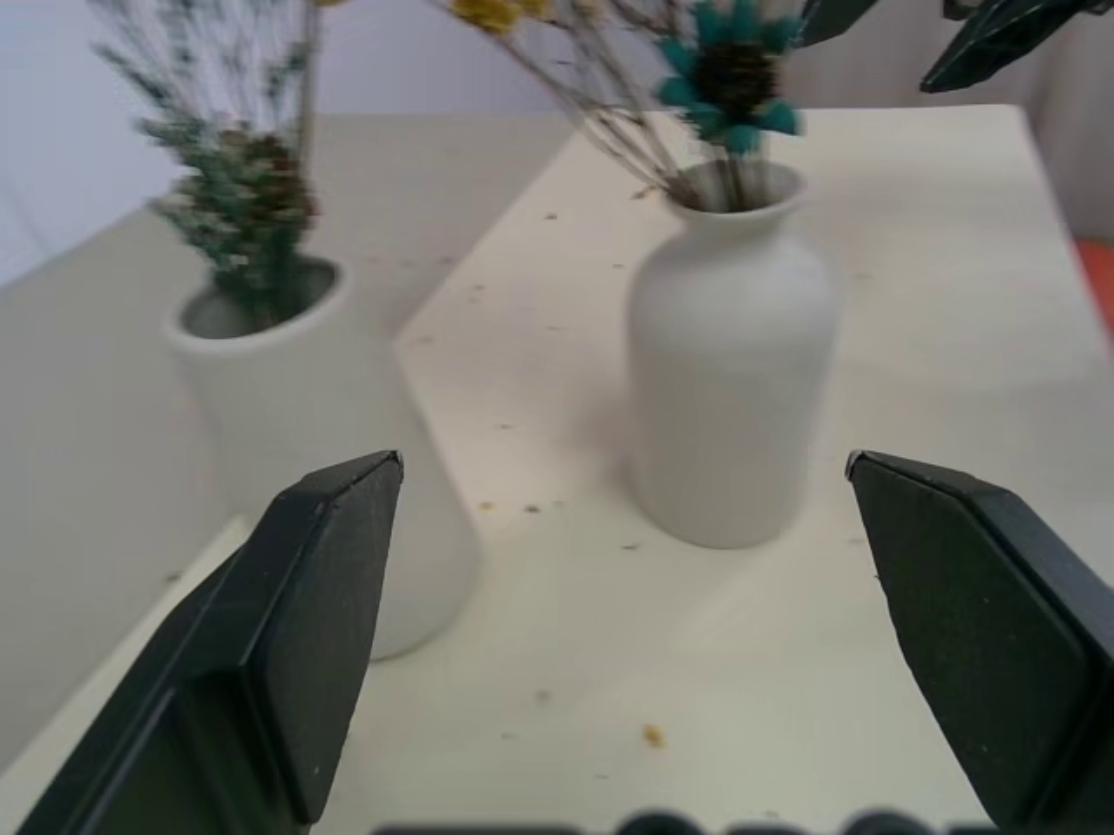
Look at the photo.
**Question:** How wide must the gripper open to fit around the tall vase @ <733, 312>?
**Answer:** 67 millimetres

